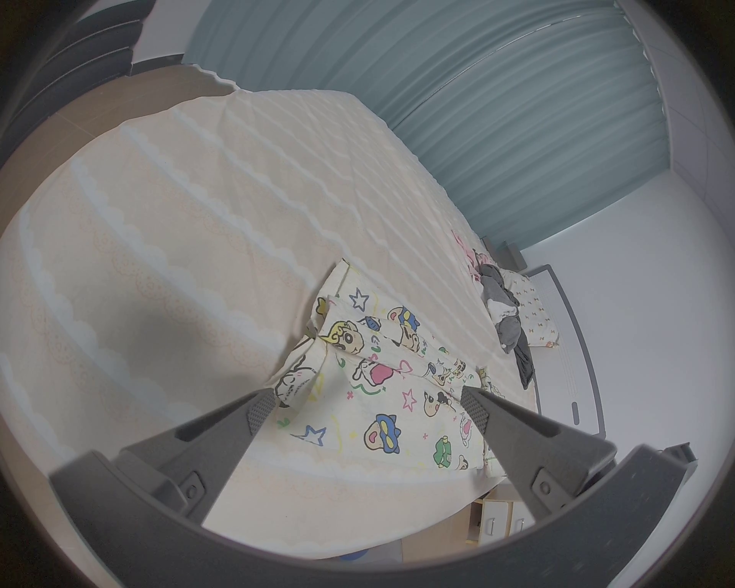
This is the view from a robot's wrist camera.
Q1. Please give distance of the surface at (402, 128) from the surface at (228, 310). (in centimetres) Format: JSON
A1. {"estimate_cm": 148.4}

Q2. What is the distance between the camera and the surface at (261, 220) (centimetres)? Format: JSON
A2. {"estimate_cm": 18.3}

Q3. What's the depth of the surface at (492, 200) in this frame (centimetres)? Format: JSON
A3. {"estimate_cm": 138.6}

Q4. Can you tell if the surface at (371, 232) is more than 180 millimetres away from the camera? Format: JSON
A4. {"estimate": true}

